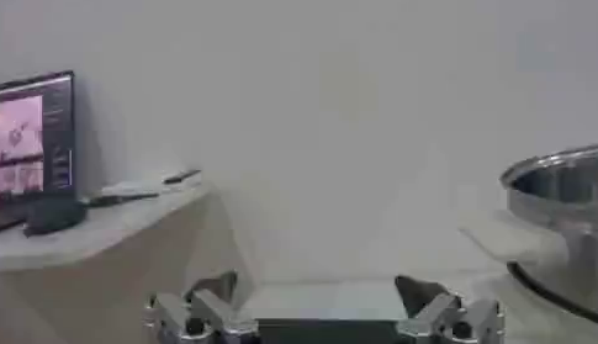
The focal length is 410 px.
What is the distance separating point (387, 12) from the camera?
64.7cm

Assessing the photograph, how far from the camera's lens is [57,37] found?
0.810 meters

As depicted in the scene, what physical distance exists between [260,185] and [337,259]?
0.191 meters

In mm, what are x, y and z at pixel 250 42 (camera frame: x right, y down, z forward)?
(-84, -226, 713)

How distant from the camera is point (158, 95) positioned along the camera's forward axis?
0.772 meters

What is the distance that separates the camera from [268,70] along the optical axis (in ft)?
2.335

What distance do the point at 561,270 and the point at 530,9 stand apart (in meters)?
0.464

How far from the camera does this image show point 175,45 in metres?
0.751

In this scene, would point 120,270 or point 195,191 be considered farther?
point 120,270

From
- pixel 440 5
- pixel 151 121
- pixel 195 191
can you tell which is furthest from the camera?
pixel 151 121

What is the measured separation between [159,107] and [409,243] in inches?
20.53

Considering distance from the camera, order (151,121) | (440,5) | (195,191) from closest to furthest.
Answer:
(440,5), (195,191), (151,121)

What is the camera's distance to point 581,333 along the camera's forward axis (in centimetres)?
27.1

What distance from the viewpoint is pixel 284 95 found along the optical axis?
0.710 metres

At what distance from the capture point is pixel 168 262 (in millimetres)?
807

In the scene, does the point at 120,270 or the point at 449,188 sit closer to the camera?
the point at 449,188

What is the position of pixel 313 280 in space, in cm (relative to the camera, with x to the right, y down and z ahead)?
(2.7, 19.9, 74.0)

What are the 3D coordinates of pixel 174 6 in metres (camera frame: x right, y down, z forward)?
(-0.227, -0.300, 0.742)

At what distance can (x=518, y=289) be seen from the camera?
12.81 inches

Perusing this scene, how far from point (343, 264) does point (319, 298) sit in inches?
3.13

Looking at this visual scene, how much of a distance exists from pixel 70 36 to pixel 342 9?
1.768 ft

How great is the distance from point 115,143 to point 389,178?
0.534 m

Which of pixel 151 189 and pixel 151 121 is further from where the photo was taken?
pixel 151 121
